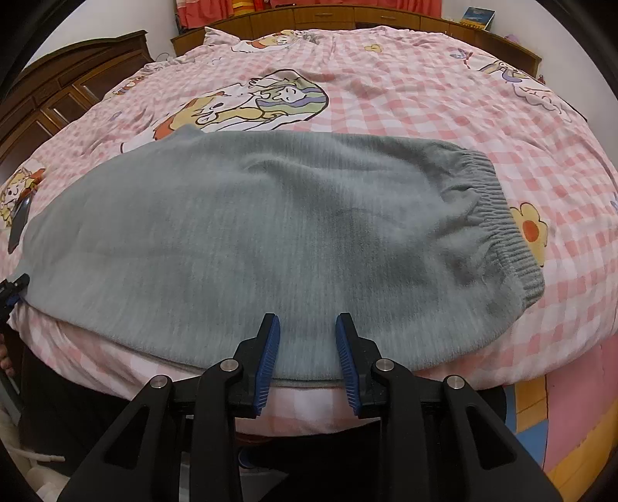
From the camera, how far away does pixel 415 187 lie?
0.143m

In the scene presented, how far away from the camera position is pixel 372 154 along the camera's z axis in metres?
0.158

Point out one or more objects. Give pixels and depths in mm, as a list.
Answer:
- ribbed elastic waistband (507,230): 102 mm

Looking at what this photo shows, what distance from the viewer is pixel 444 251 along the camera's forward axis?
11.4 cm

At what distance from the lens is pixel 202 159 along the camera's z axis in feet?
0.560

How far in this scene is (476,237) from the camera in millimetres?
110

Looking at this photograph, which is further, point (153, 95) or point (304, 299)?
point (153, 95)

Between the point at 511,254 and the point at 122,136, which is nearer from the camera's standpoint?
the point at 511,254

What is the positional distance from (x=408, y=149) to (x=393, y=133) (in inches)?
2.40

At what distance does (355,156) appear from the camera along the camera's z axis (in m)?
0.157

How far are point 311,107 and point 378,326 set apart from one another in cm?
25.6

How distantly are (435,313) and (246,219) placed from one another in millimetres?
121

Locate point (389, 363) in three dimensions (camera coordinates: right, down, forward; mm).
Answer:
(29, 37, 77)

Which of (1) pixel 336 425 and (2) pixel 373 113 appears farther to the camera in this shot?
(2) pixel 373 113

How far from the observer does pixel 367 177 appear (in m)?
0.150

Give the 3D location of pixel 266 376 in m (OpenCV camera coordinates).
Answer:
(-0.017, 0.045, 0.083)

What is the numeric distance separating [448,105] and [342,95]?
145 millimetres

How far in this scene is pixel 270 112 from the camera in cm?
23.4
